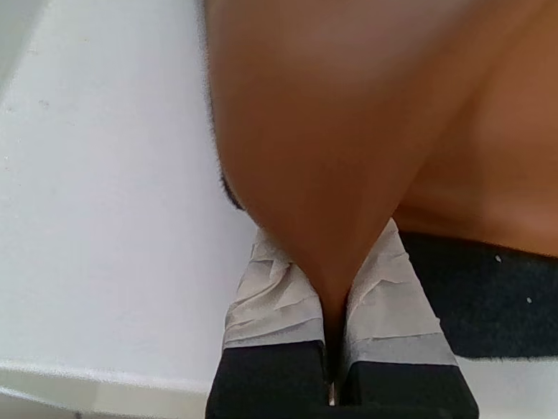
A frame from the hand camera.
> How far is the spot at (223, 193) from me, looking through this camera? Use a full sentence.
Measured from the camera, the spot at (223, 193) is 24.8 centimeters away.
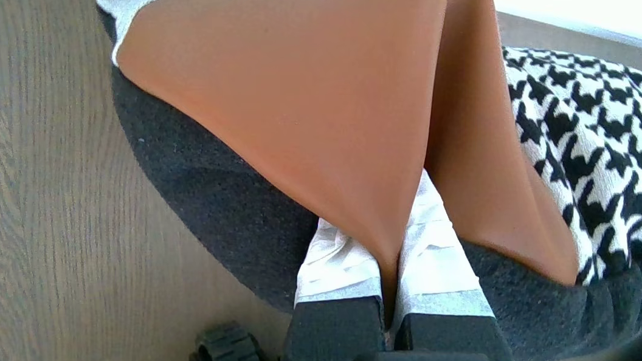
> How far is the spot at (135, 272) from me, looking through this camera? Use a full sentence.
Measured from the camera, the spot at (135, 272) is 51.2 centimeters away.
